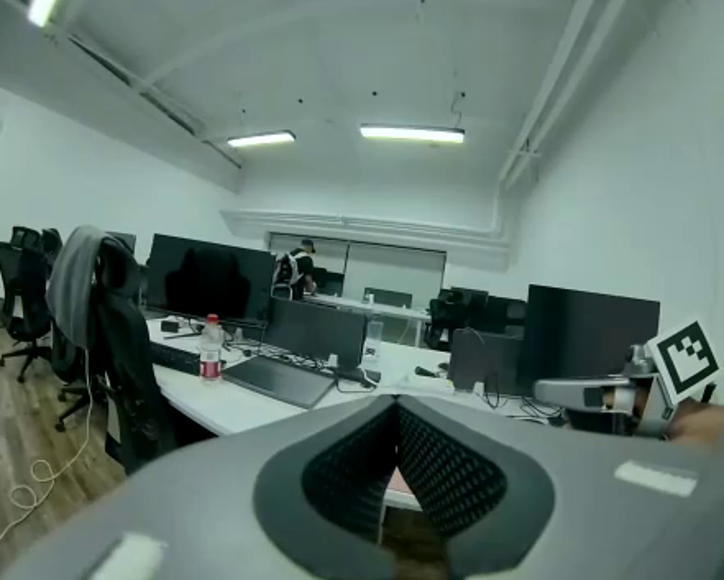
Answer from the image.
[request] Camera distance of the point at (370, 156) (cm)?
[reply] Somewhere near 392.8cm.
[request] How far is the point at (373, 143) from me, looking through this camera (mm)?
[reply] The depth is 3547mm.
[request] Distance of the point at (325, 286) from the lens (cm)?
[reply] The depth is 440.6cm.
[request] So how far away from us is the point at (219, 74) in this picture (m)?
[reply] I'd say 2.357m.
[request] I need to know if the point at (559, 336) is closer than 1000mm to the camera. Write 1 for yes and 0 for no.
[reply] 1
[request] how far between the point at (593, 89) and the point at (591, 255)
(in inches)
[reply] Around 57.3in.
